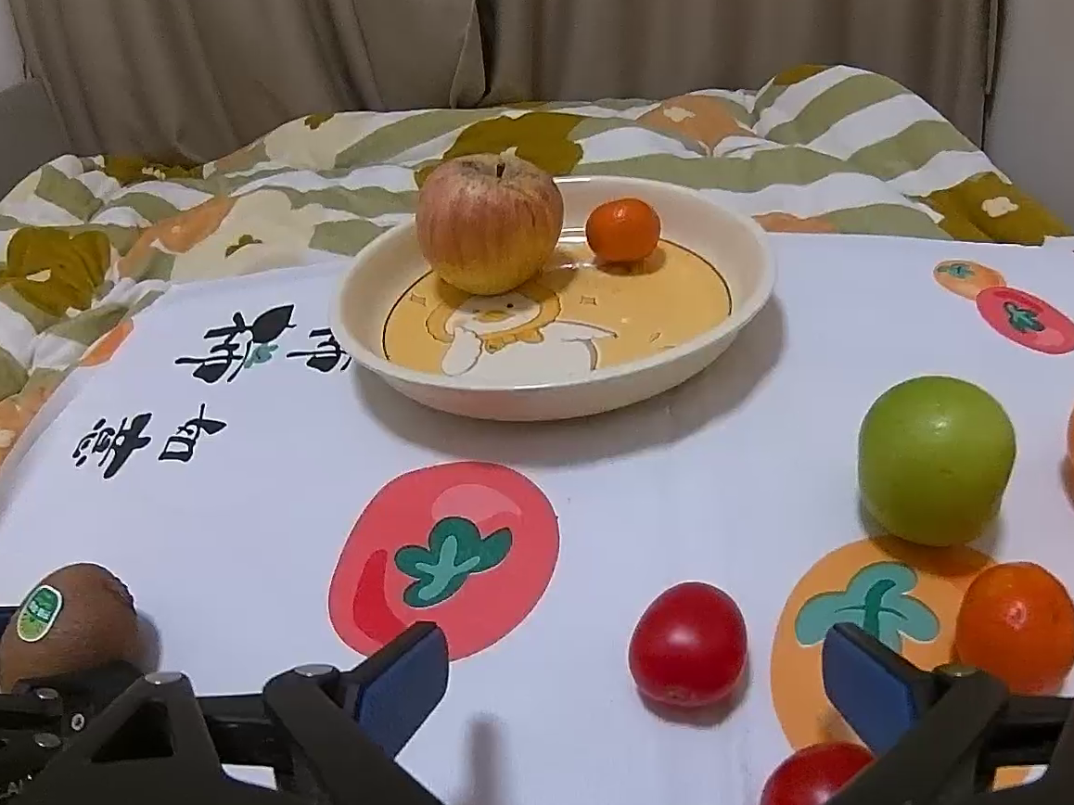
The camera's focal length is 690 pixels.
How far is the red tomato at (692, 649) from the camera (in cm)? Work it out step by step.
Physical span ≈ 3.0 cm
Edges: (629, 649), (747, 649)
Apparent span = 747 − 629 = 118 px
Depth = focal length × physical span ÷ apparent span = 690 × 3.0 ÷ 118 = 17.5 cm
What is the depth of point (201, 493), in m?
0.241
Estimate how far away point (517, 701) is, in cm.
17.9
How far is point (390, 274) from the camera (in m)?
0.320
